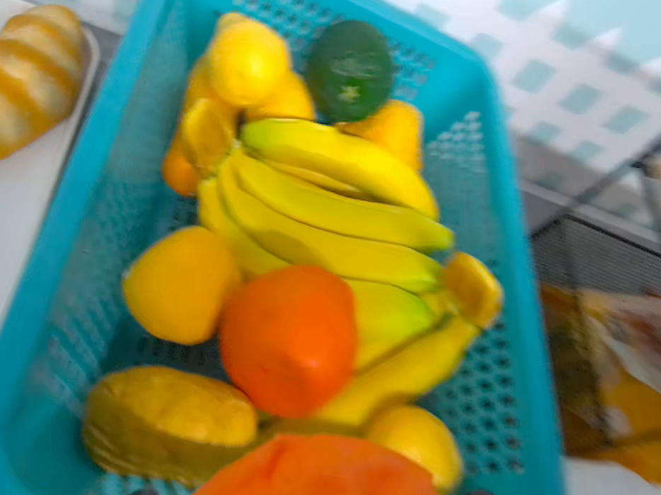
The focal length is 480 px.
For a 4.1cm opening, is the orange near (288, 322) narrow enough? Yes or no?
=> no
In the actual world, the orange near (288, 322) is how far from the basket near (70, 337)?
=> I get 9.9cm.
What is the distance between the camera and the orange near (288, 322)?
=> It's roughly 23.2cm from the lens.
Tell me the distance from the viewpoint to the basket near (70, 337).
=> I'd say 21.3cm.
